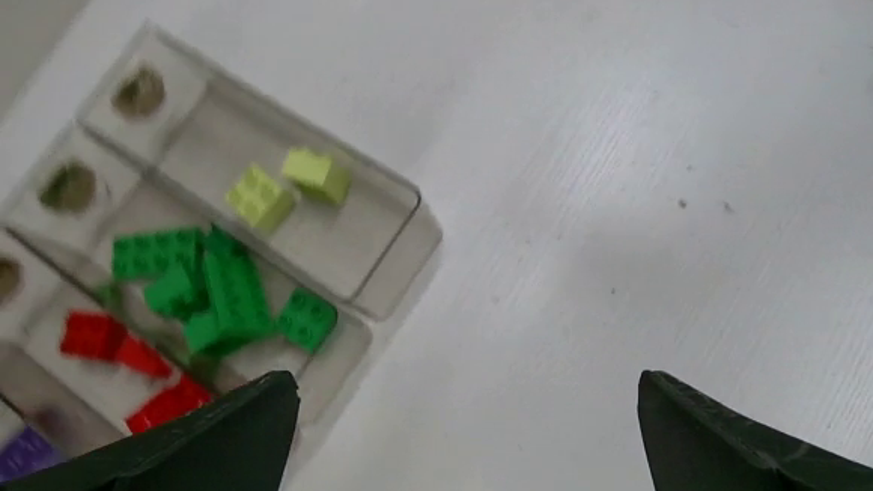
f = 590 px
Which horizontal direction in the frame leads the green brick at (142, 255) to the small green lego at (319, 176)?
right
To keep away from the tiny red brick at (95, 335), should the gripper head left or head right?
right
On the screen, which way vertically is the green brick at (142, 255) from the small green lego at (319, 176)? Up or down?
down
